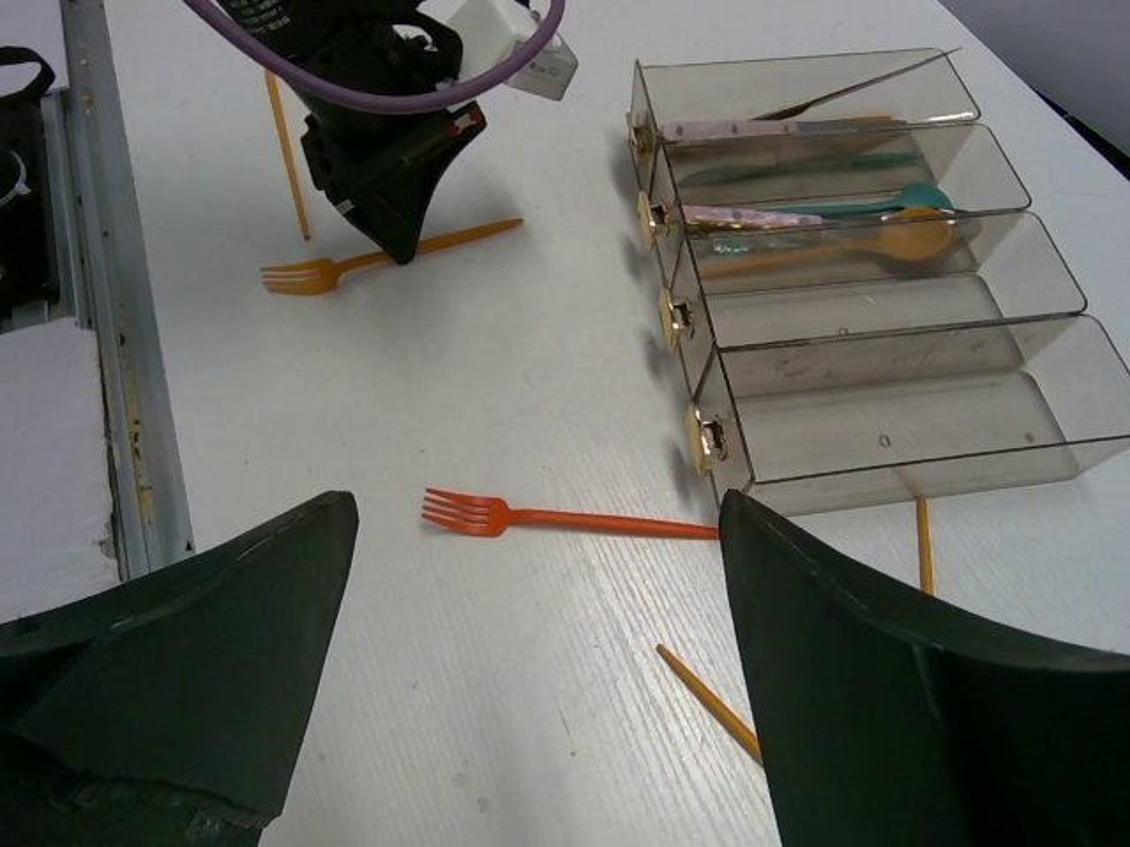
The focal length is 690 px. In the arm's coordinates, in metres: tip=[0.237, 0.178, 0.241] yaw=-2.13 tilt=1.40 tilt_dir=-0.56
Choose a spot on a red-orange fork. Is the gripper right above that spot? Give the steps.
Red-orange fork: pixel (565, 519)
Spot straight below the gripper: (536, 686)
Error right in the image ≈ 0.014 m
Error up in the image ≈ 0.088 m
Image right, in the arm's axes = (cos(yaw), sin(yaw)) = (cos(-2.13), sin(-2.13)) = (-0.531, -0.848)
Image up, in the arm's axes = (-sin(yaw), cos(yaw)) = (0.848, -0.531)
Move = error right · image right + error up · image up = 0.014 · (-0.531, -0.848) + 0.088 · (0.848, -0.531) = (0.067, -0.059) m
Target = tip + move = (0.237, 0.178) + (0.067, -0.059) = (0.304, 0.119) m
Distance to move = √(0.067² + (-0.059)²) = 0.089 m
Lined up (within 0.02 m)? 0.089 ≥ 0.02, so no
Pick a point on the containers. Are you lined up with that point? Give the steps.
Containers: pixel (883, 397)
Spot straight below the gripper: (536, 686)
Error right in the image ≈ 0.211 m
Error up in the image ≈ 0.172 m
Image right, in the arm's axes = (cos(yaw), sin(yaw)) = (cos(-2.13), sin(-2.13)) = (-0.531, -0.848)
Image up, in the arm's axes = (-sin(yaw), cos(yaw)) = (0.848, -0.531)
Move = error right · image right + error up · image up = 0.211 · (-0.531, -0.848) + 0.172 · (0.848, -0.531) = (0.034, -0.270) m
Target = tip + move = (0.237, 0.178) + (0.034, -0.270) = (0.271, -0.092) m
Distance to move = √(0.034² + (-0.270)²) = 0.272 m
Lined up (within 0.02 m)? 0.272 ≥ 0.02, so no
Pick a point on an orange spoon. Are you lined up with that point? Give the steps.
Orange spoon: pixel (883, 239)
Spot straight below the gripper: (536, 686)
Error right in the image ≈ 0.218 m
Error up in the image ≈ 0.273 m
Image right, in the arm's axes = (cos(yaw), sin(yaw)) = (cos(-2.13), sin(-2.13)) = (-0.531, -0.848)
Image up, in the arm's axes = (-sin(yaw), cos(yaw)) = (0.848, -0.531)
Move = error right · image right + error up · image up = 0.218 · (-0.531, -0.848) + 0.273 · (0.848, -0.531) = (0.116, -0.330) m
Target = tip + move = (0.237, 0.178) + (0.116, -0.330) = (0.353, -0.152) m
Distance to move = √(0.116² + (-0.330)²) = 0.350 m
Lined up (within 0.02 m)? 0.350 ≥ 0.02, so no
